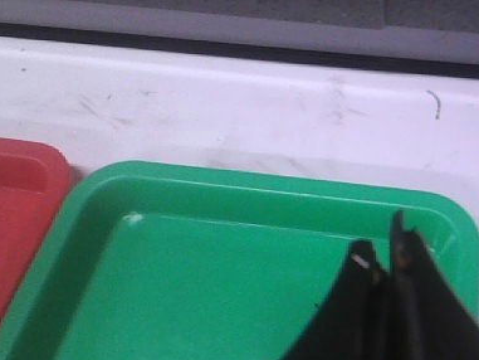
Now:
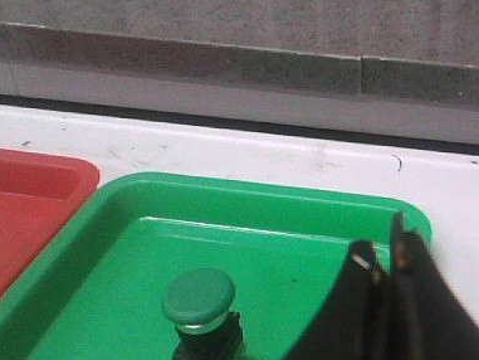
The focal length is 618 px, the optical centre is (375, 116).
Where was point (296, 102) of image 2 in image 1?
[301, 29]
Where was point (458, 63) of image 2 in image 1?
out of view
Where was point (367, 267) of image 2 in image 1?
on the gripper
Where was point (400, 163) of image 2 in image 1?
[438, 104]
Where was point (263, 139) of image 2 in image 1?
[266, 72]
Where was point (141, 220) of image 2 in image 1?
[127, 220]
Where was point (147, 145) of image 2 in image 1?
[126, 91]
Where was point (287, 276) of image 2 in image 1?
[310, 297]
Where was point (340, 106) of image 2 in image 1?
[358, 33]
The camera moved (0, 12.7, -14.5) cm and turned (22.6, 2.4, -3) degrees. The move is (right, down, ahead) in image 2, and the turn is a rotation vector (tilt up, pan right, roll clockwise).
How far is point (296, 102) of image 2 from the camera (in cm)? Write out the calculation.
In image 1: (301, 29)
Lens distortion: small
With the camera's turn undone = (301, 29) rotated by (-22.6, -2.4, 3) degrees = (271, 272)
Disparity in y = 272 − 102 = 170 px
Pixels from centre = 272 − 116 = 156 px
Depth = (focal length × move down − pixels from centre × move ahead) / disparity = (618 × 12.7 − 156 × (-14.5)) / 170 = (7848.6 − (-2262)) / 170 = 10110.6 / 170 = 59.5 cm
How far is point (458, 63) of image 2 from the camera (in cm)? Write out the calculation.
In image 1: out of view, so can't triangulate
Depth ≈ 54.2 cm
